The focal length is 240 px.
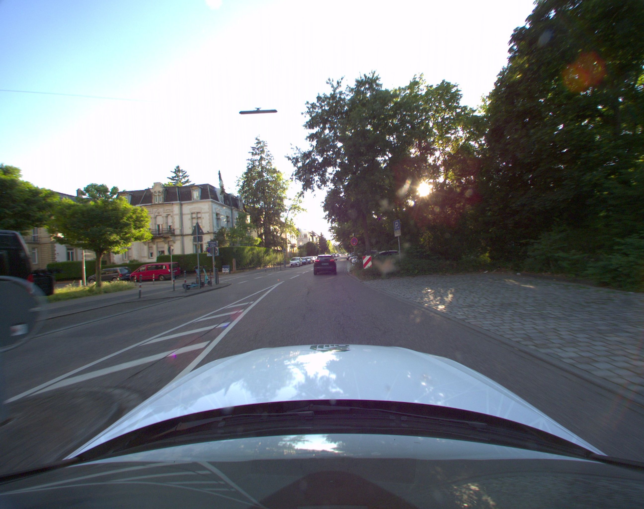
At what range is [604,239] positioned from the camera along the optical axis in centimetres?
817

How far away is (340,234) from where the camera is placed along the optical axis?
58163 millimetres

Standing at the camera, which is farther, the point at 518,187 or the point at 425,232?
the point at 425,232

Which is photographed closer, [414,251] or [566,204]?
[566,204]

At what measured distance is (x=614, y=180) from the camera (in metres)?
8.42

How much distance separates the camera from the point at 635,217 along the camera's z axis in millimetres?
7422

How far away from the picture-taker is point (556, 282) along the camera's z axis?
894 centimetres

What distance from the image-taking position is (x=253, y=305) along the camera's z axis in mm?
7614

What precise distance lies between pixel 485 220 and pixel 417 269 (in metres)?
4.40

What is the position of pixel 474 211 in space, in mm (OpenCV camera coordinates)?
(8068, -2254, 13119)

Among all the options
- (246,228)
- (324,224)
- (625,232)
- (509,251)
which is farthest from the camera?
(246,228)

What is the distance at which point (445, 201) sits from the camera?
45.1 ft

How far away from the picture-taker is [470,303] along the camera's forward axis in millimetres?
6687

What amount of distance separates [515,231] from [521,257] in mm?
1393

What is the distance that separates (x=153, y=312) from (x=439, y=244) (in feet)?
48.4

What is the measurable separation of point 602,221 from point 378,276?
894cm

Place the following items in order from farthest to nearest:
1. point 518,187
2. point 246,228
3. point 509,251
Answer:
point 246,228 → point 509,251 → point 518,187

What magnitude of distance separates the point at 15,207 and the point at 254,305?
36.4 feet

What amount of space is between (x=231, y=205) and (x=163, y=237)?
11712 millimetres

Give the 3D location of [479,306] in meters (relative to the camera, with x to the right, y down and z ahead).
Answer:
(3.97, 1.37, 6.25)

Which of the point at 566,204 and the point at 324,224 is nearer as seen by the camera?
the point at 566,204

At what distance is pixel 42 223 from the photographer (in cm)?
1108

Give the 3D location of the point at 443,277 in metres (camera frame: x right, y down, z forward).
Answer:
(6.10, 1.25, 12.57)
